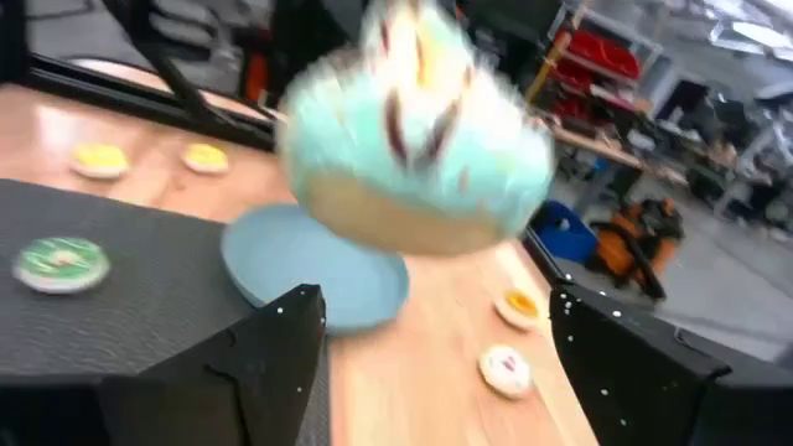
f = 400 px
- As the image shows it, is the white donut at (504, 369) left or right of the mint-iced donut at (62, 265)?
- Right.
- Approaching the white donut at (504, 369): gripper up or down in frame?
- Down.
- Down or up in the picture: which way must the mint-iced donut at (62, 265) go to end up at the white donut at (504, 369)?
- Down.
